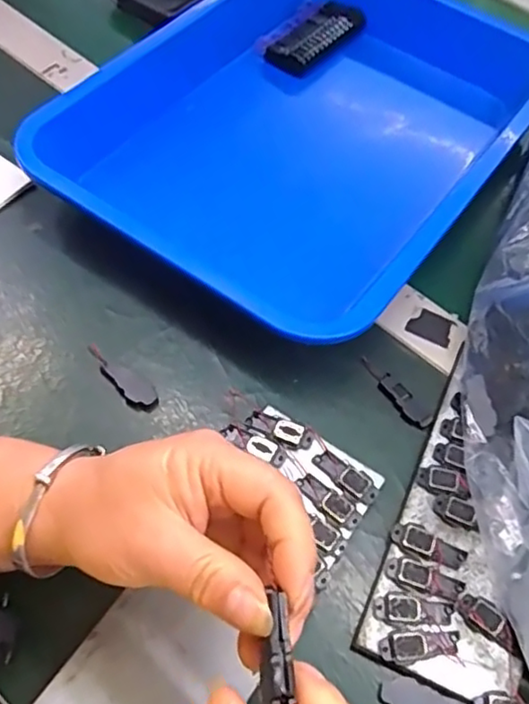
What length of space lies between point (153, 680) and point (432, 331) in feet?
0.868

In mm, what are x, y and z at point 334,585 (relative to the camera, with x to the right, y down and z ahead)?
(37, 122, 321)

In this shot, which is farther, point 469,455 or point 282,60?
point 282,60

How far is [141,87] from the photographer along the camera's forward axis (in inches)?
18.84

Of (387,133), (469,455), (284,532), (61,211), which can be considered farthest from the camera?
(387,133)

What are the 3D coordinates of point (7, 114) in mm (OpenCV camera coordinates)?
(-195, -178, 490)

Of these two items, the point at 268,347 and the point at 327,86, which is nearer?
the point at 268,347

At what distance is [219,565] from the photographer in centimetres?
21.6

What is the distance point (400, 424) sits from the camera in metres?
0.372

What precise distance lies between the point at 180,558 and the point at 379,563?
0.476 feet

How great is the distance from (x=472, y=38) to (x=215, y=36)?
213 millimetres

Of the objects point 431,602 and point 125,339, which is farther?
point 125,339

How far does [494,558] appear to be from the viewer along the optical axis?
327mm

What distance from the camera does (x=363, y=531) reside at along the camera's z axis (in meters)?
0.338

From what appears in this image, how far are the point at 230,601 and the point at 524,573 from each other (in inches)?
7.32

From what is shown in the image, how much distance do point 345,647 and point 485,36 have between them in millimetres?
485

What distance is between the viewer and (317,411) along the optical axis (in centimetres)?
37.7

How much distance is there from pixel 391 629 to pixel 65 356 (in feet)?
0.795

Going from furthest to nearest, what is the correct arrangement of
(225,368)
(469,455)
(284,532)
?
(225,368)
(469,455)
(284,532)

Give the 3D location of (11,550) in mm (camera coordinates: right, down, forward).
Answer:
(-108, 85, 262)

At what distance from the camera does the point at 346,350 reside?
0.402m

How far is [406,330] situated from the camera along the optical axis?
41.2 centimetres

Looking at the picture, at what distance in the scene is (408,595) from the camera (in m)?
0.312
